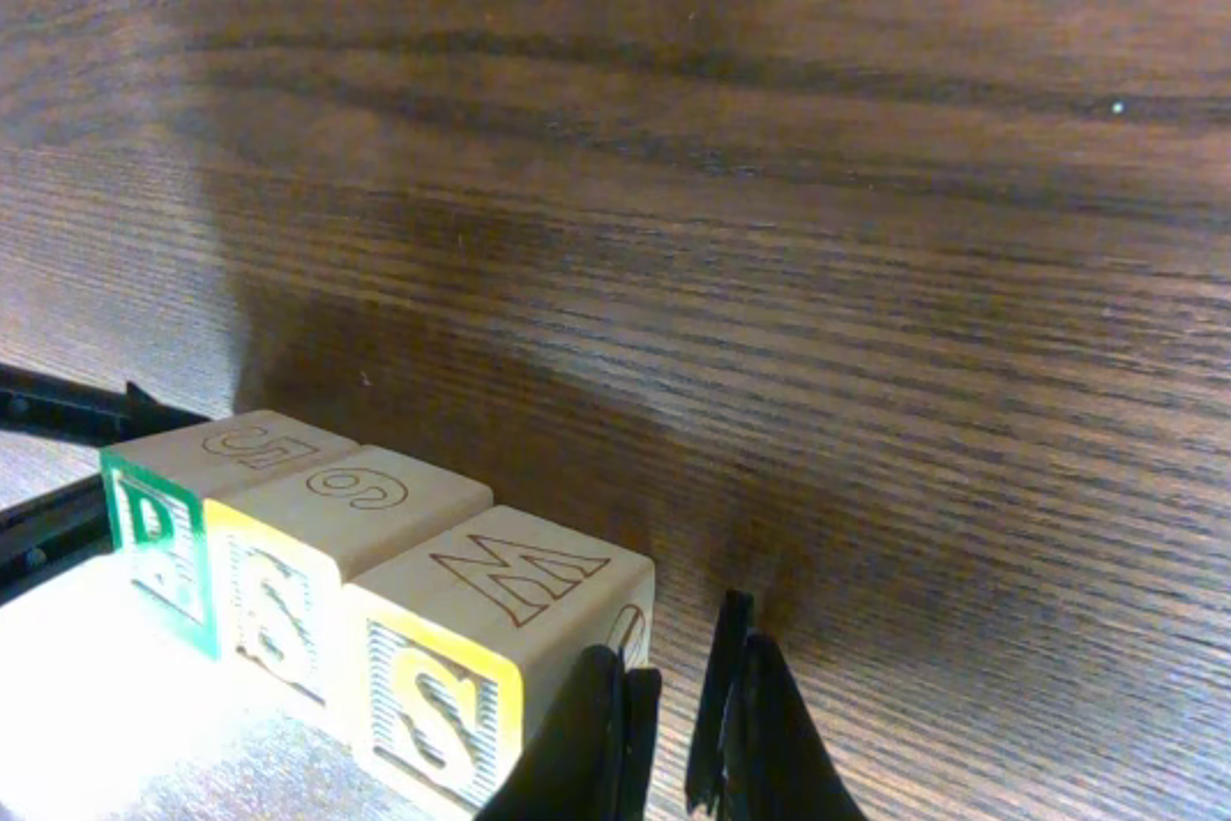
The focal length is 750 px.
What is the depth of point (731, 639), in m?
0.094
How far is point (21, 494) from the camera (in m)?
0.227
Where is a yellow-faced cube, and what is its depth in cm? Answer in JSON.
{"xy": [480, 612], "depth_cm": 9.1}
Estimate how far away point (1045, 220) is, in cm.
7.4
